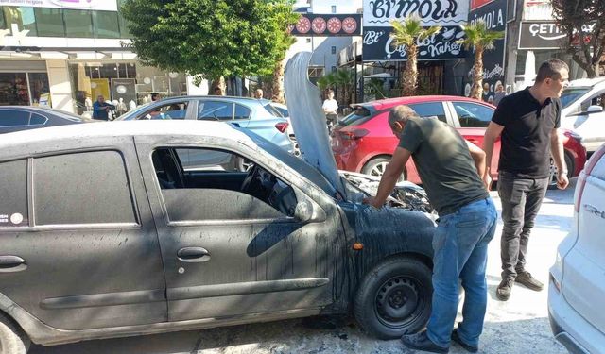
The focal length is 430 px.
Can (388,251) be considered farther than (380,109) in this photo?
No

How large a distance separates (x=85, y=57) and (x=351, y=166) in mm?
15569

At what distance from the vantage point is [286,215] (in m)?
2.72

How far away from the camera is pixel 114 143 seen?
8.32 feet

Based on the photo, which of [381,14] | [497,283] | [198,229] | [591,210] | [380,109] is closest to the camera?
[591,210]

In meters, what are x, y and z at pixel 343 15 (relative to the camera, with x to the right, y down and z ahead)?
(1.87, -7.36, 19.73)

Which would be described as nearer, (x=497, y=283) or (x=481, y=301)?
(x=481, y=301)

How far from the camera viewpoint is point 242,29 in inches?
483

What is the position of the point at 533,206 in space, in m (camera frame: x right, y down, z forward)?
(1.87, 0.24, 3.51)

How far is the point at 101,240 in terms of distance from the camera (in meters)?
2.44

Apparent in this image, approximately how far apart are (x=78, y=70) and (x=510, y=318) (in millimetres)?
20588

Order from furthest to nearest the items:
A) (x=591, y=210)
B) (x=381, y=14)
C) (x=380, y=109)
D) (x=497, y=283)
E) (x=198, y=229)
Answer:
(x=381, y=14)
(x=380, y=109)
(x=497, y=283)
(x=198, y=229)
(x=591, y=210)

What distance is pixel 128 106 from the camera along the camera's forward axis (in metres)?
20.0

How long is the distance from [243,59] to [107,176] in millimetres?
10785

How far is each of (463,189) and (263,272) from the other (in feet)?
4.31

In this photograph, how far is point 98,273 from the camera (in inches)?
95.8

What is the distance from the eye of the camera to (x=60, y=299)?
241 centimetres

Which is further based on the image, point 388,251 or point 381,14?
point 381,14

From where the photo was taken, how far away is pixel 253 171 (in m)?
3.50

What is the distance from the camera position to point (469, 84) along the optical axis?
710 inches

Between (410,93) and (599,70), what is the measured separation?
6360mm

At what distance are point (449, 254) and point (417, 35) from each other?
1648 centimetres

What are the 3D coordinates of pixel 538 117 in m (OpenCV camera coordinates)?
(1.78, -0.45, 3.27)
